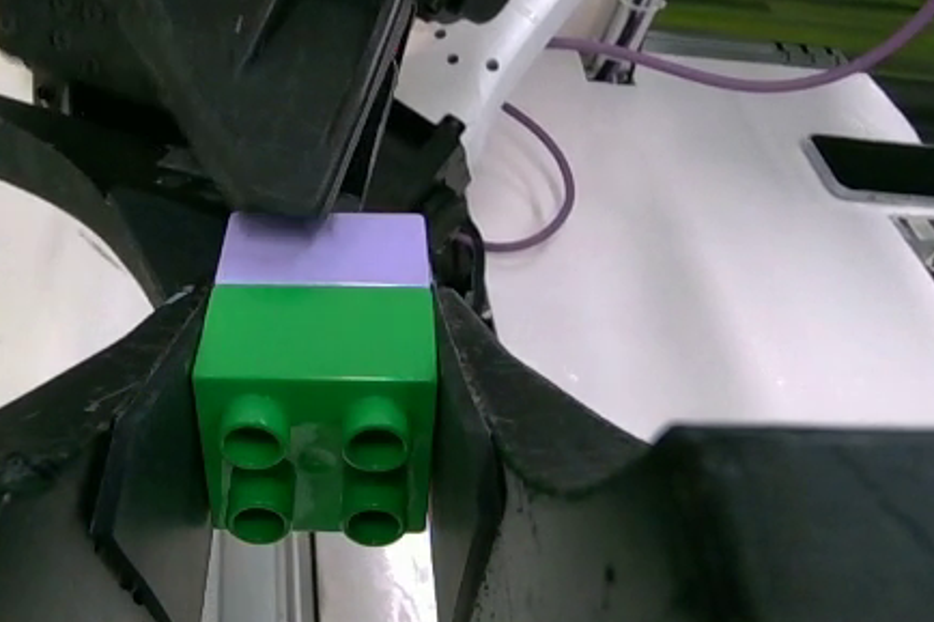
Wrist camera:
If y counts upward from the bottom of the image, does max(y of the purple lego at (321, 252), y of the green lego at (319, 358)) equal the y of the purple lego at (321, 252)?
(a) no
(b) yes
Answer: (b)
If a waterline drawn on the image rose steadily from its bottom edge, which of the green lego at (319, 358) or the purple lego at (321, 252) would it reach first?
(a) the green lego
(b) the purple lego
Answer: (a)
